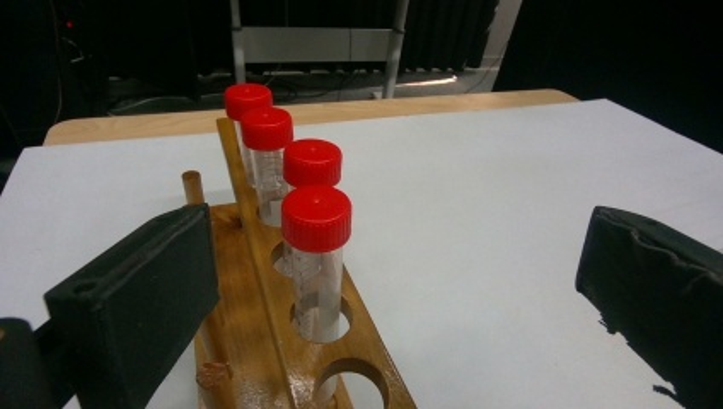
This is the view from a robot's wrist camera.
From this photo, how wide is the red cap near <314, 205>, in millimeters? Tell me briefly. Width-wise, the red cap near <314, 205> comes in at 19 mm.
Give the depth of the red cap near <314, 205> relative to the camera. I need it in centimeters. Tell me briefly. The z-distance from the camera to the red cap near <314, 205> is 10.7 cm.
